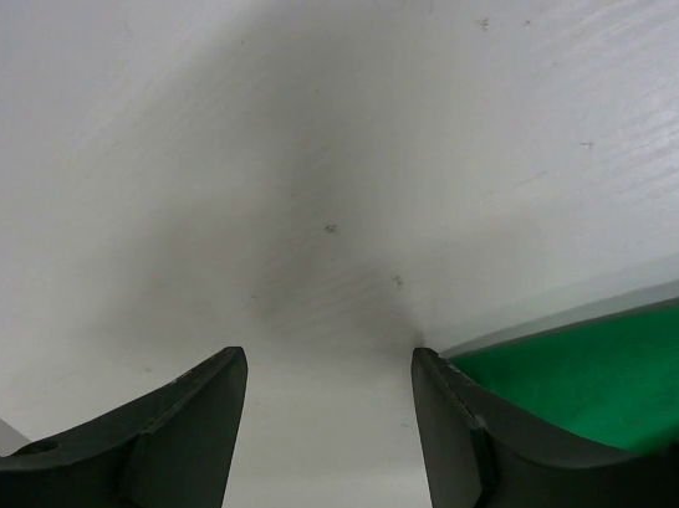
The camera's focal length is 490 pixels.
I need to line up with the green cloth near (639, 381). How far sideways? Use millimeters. From here, 91 mm right.
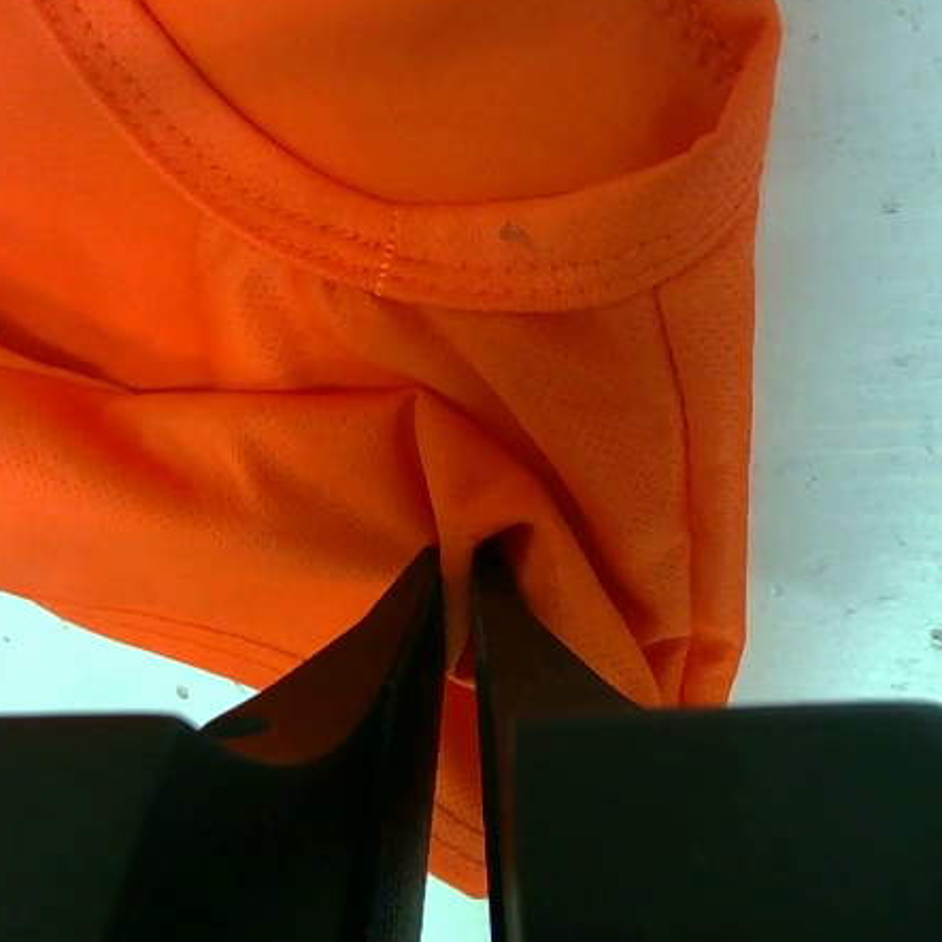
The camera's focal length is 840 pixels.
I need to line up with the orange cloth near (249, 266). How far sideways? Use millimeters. From here, 34 mm left.
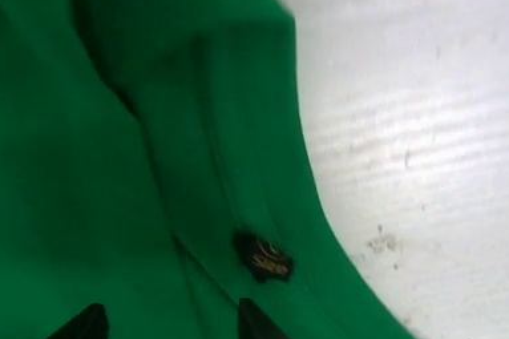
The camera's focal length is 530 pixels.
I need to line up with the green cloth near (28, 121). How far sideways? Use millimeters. From here, 39 mm left.
